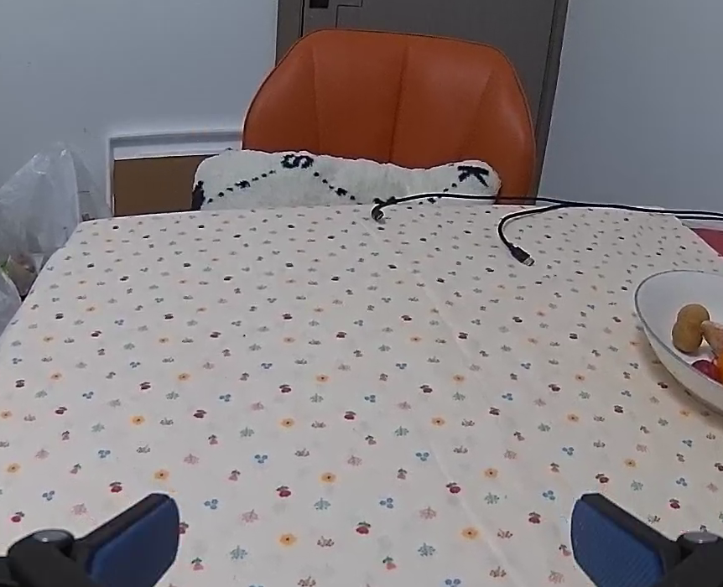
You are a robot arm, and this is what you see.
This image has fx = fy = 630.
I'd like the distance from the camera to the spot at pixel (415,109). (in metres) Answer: 1.035 m
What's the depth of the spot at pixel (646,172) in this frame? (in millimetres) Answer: 1482 mm
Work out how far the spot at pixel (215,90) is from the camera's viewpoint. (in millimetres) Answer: 1722 mm
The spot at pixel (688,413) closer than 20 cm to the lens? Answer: No
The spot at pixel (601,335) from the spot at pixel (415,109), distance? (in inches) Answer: 26.4 in
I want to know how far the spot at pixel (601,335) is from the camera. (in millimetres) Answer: 470 mm
